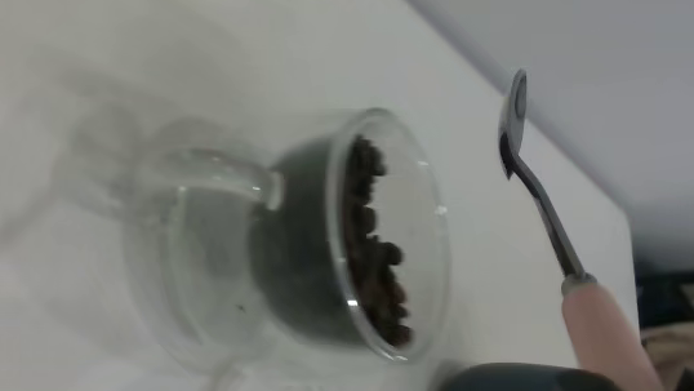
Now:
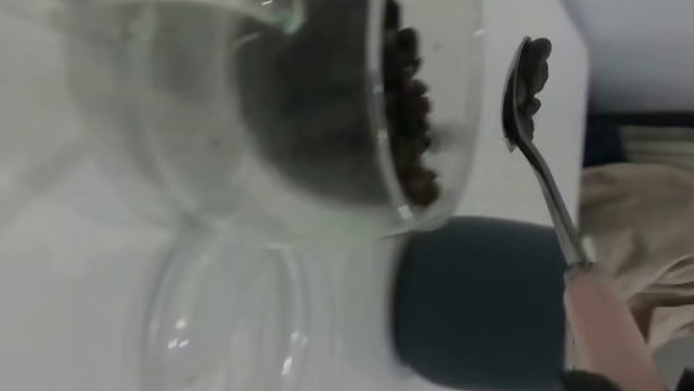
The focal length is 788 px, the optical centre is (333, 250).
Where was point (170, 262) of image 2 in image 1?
out of view
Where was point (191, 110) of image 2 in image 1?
[223, 278]
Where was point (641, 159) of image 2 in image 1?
out of view
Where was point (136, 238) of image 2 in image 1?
[178, 380]
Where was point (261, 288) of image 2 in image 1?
out of view
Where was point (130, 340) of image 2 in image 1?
out of view
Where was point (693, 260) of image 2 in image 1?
out of view
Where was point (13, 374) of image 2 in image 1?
out of view
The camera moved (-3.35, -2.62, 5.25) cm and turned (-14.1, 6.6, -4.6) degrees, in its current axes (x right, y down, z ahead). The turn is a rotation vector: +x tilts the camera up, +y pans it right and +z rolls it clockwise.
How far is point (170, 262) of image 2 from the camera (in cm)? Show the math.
Match in image 1: out of view, so can't triangulate
Estimated depth ≈ 25.3 cm
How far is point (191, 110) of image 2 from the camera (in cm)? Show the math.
Match in image 1: (223, 278)
Lens distortion: small
With the camera's turn undone = (223, 278) rotated by (14.1, -6.6, 4.6) degrees = (130, 67)
Parallax in x = 130 - 191 = -61 px
Pixels from centre = 130 - 333 = -203 px
Depth = (focal length × move right - pixels from centre × move ahead) / parallax = (788 × (-3.35) - (-203) × 5.25) / (-61) = (-2639.8 - (-1065.75)) / (-61) = -1574.05 / (-61) = 25.8 cm
